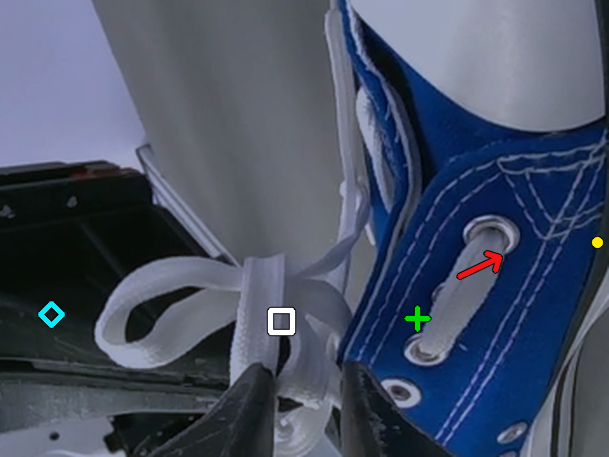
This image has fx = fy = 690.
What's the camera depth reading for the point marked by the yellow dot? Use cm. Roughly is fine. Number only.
12
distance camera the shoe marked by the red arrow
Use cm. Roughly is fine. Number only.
12
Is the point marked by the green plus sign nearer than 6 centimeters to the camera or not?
nope
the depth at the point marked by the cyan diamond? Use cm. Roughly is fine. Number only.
16
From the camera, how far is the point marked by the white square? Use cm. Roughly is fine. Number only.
15
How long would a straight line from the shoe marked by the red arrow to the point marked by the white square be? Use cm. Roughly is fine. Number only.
5
